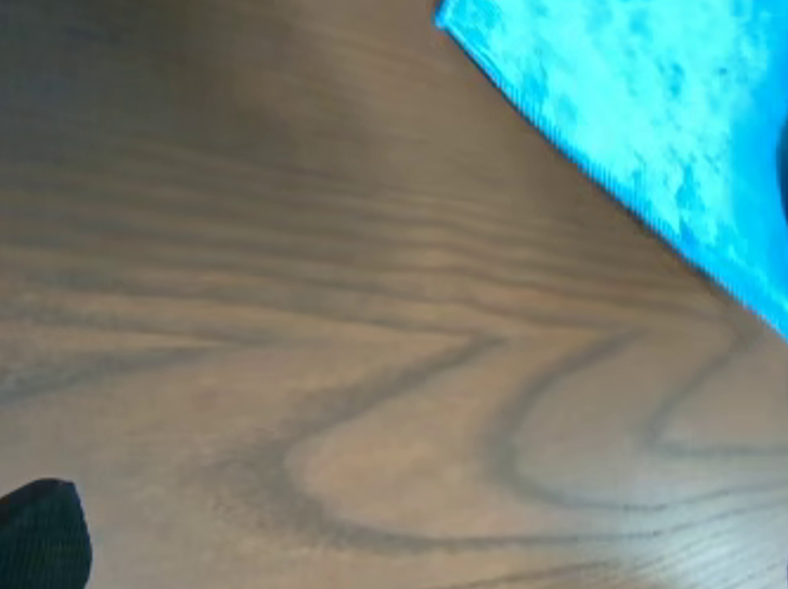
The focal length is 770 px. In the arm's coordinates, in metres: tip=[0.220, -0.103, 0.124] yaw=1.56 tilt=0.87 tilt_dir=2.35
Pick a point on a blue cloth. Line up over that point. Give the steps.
Blue cloth: at (654, 8)
Going straight down, the gripper lands at: (89, 424)
Offset right in the image ≈ 0.241 m
Offset up in the image ≈ 0.181 m
Image right, in the arm's axes = (cos(yaw), sin(yaw)) = (cos(1.56), sin(1.56)) = (0.011, 1.000)
Image up, in the arm's axes = (-sin(yaw), cos(yaw)) = (-1.000, 0.011)
Move = offset right * image right + offset up * image up = 0.241 * (0.011, 1.000) + 0.181 * (-1.000, 0.011) = (-0.178, 0.243) m
New position = tip + move = (0.220, -0.103) + (-0.178, 0.243) = (0.042, 0.140) m
Distance to move = sqrt((-0.178)^2 + 0.243^2) = 0.301 m
Lined up before moving (within 0.02 m)? 0.301 >= 0.02, so no
